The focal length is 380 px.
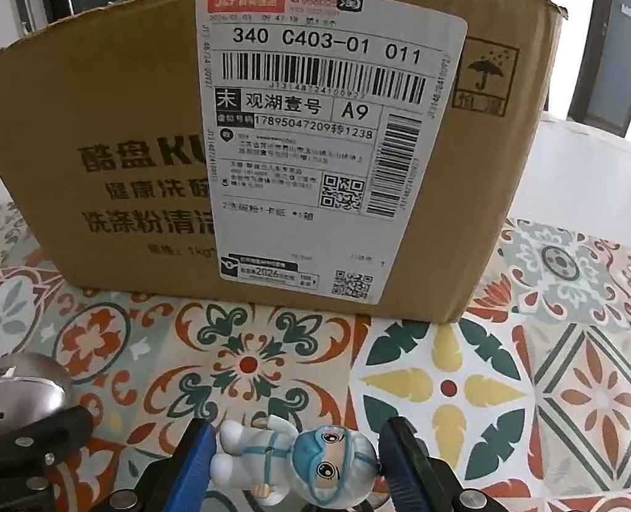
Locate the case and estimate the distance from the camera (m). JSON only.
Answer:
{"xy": [23, 394], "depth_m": 0.120}

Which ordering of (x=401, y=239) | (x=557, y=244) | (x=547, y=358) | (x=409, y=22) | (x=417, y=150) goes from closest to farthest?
(x=409, y=22) → (x=417, y=150) → (x=401, y=239) → (x=547, y=358) → (x=557, y=244)

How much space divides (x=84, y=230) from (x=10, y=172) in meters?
0.05

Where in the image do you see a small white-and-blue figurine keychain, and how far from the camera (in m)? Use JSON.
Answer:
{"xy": [291, 459], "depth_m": 0.097}

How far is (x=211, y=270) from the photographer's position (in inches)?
6.81

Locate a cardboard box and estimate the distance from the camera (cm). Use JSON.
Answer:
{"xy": [143, 182], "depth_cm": 13.9}

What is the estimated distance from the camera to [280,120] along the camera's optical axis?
11.7cm

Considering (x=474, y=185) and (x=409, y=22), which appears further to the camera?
(x=474, y=185)

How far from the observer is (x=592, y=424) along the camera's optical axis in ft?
0.45

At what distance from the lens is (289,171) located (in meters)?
0.13

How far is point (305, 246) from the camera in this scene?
15.4 cm

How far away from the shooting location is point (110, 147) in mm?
129

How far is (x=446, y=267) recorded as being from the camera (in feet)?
0.50

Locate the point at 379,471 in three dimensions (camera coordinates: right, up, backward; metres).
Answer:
(0.020, -0.063, -0.099)

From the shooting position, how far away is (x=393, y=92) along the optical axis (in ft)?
0.34

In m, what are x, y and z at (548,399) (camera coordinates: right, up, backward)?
(0.113, -0.062, -0.148)

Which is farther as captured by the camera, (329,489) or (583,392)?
(583,392)

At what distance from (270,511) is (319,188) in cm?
12.0

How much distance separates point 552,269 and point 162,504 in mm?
244

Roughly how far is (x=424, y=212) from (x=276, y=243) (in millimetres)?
60
